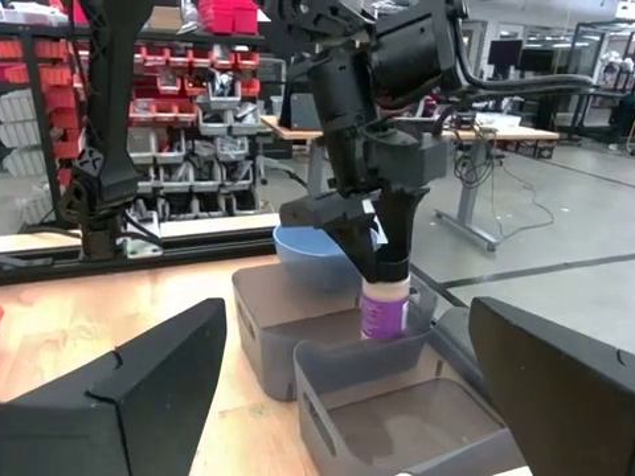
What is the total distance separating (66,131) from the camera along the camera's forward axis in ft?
7.697

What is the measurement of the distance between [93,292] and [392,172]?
17.19 inches

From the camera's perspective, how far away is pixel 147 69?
77.74 inches

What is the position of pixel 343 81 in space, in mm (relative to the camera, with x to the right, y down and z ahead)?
(21, -132, 360)

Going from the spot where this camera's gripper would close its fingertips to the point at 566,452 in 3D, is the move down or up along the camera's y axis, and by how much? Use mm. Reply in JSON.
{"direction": "down", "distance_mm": 18}

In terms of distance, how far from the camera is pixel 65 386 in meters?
0.060

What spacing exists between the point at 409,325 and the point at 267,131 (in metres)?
2.016

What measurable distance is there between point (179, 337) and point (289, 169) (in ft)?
13.573

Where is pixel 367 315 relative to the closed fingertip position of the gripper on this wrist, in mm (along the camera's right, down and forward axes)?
(43, 60, 327)

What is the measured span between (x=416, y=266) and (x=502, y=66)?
369.1 centimetres

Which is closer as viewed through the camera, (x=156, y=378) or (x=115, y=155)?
(x=156, y=378)

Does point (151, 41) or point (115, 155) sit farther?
point (151, 41)

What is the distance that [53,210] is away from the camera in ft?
8.001

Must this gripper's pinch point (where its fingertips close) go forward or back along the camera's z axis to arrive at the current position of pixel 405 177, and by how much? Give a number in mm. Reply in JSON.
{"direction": "forward", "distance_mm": 244}

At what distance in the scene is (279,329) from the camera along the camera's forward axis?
1.661ft

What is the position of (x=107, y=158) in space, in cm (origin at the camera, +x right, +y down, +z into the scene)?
(-27.2, -10.3, 54.2)

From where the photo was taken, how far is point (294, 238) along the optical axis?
630mm

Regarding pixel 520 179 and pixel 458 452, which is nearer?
pixel 458 452

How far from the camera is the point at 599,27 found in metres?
5.105

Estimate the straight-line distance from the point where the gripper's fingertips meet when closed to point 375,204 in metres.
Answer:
0.282

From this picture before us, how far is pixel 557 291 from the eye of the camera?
2406 mm

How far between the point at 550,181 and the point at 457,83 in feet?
16.028

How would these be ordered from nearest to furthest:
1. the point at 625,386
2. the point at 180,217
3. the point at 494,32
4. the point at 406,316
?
1. the point at 625,386
2. the point at 406,316
3. the point at 180,217
4. the point at 494,32

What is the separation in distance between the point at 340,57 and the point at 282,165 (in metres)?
3.953

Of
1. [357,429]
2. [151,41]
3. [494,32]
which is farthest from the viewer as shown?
[494,32]

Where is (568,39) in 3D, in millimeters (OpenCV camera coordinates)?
(3025, -2406, 5203)

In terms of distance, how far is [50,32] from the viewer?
7.157 ft
